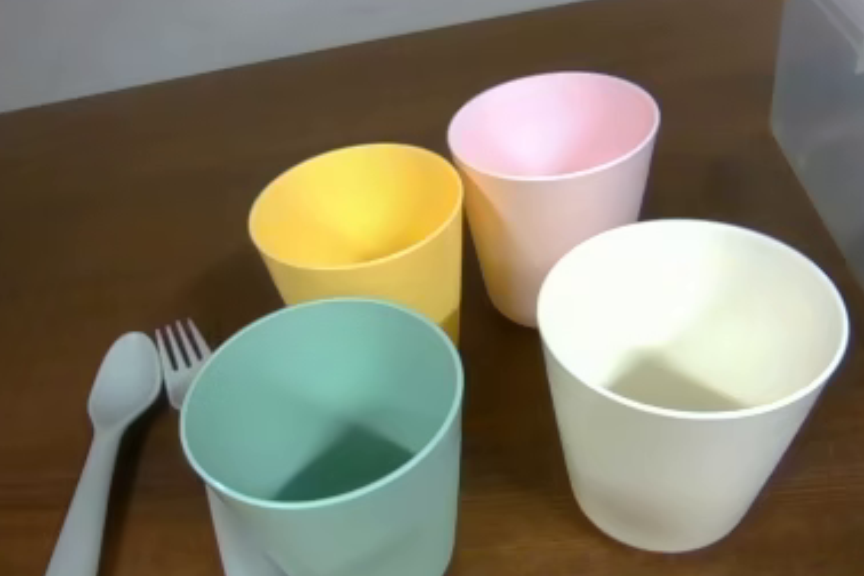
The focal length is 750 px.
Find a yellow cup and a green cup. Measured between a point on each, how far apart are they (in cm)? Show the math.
Yellow cup: at (357, 213), depth ≈ 29.9 cm
Green cup: at (321, 410), depth ≈ 25.1 cm
Gap in the image plane ≈ 7.8 cm
Depth gap = 29.9 − 25.1 = 4.8 cm
Total distance = √(gap in the image plane² + depth gap²) = √(7.8² + 4.8²) = 9.2 cm
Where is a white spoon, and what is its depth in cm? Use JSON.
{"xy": [129, 378], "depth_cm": 33.2}
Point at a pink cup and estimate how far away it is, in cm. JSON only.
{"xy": [549, 136], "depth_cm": 31.0}
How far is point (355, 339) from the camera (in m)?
0.231
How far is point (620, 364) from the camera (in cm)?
24.8
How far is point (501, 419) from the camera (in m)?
0.290
